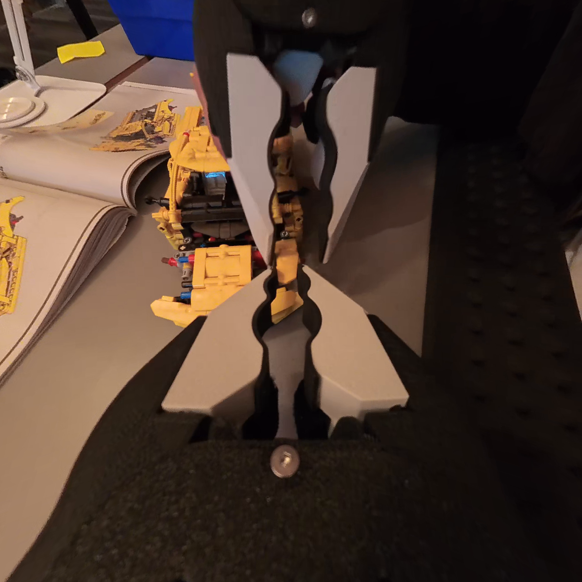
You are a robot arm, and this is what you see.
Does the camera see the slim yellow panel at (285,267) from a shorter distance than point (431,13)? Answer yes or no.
Yes
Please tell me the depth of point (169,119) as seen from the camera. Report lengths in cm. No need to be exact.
About 34 cm.
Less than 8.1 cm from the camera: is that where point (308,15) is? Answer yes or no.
No
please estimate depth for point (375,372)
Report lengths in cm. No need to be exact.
Estimated at 7 cm.
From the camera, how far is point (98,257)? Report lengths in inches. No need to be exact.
9 in or so.
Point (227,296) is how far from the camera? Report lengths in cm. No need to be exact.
Roughly 16 cm from the viewpoint.
